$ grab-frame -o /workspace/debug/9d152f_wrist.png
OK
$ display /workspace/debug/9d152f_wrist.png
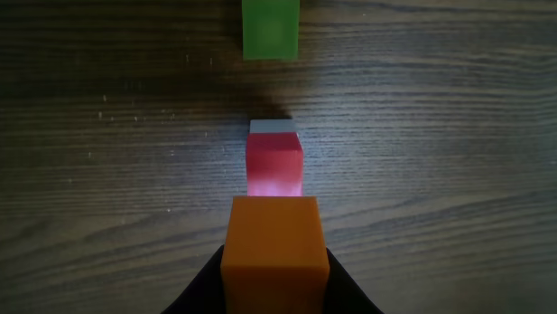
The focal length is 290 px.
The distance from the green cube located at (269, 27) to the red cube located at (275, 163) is 6.1 cm.
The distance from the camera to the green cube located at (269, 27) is 13.1 cm.
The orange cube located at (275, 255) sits 7.4 cm from the camera.
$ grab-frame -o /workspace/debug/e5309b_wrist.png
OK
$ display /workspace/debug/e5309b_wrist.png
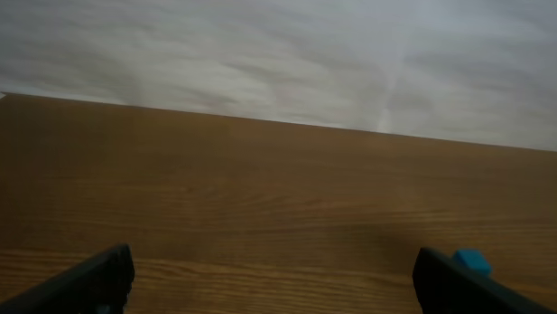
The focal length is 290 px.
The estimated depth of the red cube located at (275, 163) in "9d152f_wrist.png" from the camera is 12.9 cm.
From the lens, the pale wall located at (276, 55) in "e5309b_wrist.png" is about 56.5 cm away.
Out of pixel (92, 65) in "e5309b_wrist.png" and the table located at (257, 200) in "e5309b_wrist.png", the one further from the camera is pixel (92, 65) in "e5309b_wrist.png".
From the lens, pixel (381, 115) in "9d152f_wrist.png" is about 17.9 cm away.
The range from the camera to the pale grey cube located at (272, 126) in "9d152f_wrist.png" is 16.5 cm.
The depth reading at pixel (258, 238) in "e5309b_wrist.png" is 33.6 cm.
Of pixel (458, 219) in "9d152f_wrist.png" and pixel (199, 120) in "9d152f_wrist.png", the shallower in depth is pixel (199, 120) in "9d152f_wrist.png".
